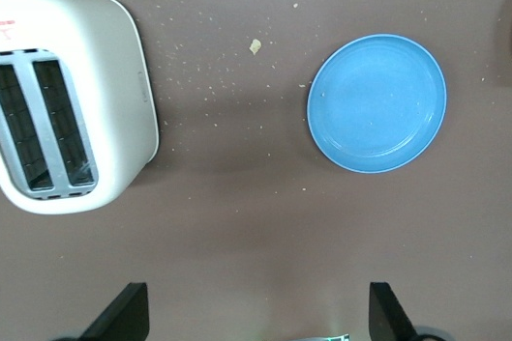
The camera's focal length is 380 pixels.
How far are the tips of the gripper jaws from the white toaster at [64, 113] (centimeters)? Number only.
32.9
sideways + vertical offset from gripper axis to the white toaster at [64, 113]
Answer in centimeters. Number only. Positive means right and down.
(-21.9, -7.9)
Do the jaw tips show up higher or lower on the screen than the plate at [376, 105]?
lower
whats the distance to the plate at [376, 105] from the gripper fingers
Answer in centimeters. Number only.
42.3
